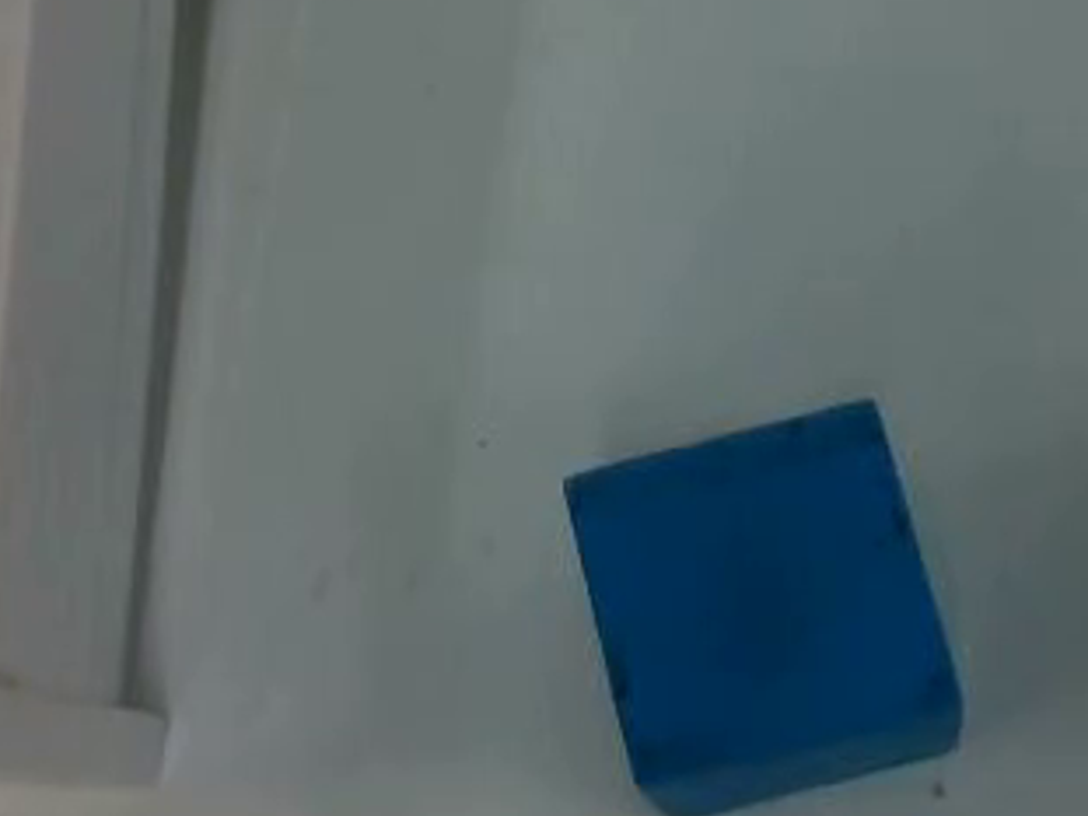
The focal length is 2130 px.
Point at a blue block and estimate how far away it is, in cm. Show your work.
Position in the image: (764, 614)
Opposite edges: (608, 653), (923, 571)
Span in the image = √((923 - 608)² + (653 - 571)²) = 325 px
True span ≈ 4.7 cm
Distance = focal length · true span / span in the image = 2130 · 4.7 / 325 = 30.8 cm
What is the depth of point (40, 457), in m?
0.322
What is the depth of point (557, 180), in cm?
38.3
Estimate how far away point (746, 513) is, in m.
0.313
